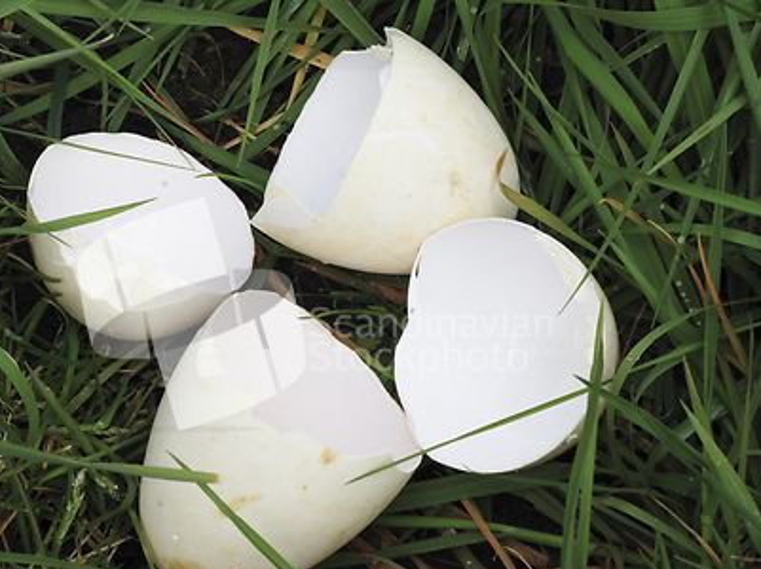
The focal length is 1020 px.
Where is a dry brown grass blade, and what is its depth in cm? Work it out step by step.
Location: (722, 313)
Edges: (699, 238), (746, 372)
Apparent size = sqrt((746 - 699)^2 + (372 - 238)^2) = 142 px
Physical size: about 3.0 cm
Depth = focal length * physical size / apparent size = 1020 * 3.0 / 142 = 21.5 cm
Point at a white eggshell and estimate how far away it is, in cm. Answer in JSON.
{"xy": [270, 448], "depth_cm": 21.2}
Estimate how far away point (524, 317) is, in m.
0.226
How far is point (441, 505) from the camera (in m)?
0.240
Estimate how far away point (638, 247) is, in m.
0.224
